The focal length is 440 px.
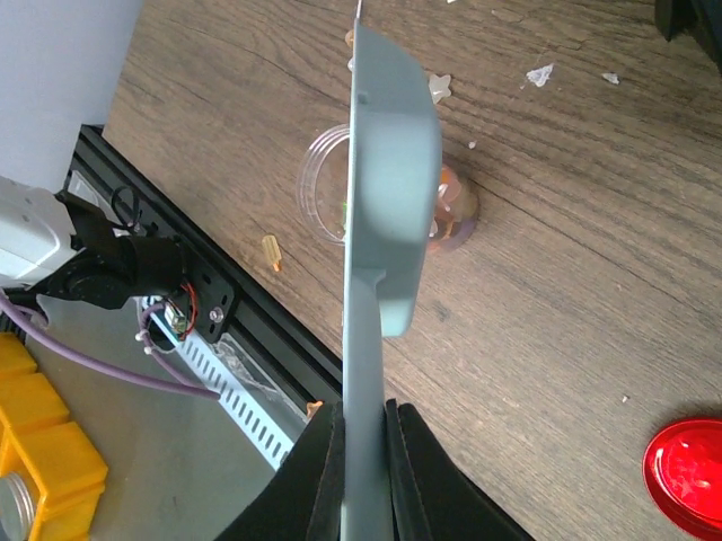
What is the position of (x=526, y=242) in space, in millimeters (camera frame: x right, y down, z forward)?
(111, -18, 290)

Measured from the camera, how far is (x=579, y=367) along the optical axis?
27.2 centimetres

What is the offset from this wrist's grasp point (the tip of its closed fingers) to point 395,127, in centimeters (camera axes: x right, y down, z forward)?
(0.7, -6.9, 1.0)

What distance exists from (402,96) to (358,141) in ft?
0.071

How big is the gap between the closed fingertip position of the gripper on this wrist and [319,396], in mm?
302

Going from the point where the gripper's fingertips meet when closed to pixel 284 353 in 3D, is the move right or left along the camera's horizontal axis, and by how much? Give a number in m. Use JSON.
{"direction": "left", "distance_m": 0.070}

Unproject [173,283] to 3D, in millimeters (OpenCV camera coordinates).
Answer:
(-193, 14, 456)

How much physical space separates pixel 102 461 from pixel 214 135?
45.9cm

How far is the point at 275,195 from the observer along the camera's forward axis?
414 mm

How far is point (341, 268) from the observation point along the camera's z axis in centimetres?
37.3

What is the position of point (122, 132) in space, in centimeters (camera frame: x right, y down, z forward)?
(-30.5, -17.8, 56.3)

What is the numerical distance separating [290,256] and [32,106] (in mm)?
445

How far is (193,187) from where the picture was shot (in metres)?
0.482

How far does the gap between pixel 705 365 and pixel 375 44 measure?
24.4 centimetres

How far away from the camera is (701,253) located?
23.9 cm

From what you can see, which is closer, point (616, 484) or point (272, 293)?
point (616, 484)

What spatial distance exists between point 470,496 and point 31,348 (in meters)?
0.863

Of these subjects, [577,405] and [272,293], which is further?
[272,293]

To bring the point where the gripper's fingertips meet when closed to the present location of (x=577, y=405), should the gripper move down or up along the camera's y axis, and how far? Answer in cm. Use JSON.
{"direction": "down", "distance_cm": 5.0}

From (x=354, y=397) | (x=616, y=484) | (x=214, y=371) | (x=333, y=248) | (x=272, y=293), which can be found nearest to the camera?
(x=354, y=397)

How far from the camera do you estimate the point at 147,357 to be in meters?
0.533

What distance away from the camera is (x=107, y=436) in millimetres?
581

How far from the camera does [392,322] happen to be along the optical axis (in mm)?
140

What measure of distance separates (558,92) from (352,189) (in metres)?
0.235

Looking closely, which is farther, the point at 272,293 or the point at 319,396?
the point at 272,293

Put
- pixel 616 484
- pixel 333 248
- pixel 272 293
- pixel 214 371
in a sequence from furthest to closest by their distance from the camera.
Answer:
pixel 214 371 > pixel 272 293 > pixel 333 248 > pixel 616 484

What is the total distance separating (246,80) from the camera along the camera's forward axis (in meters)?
0.436
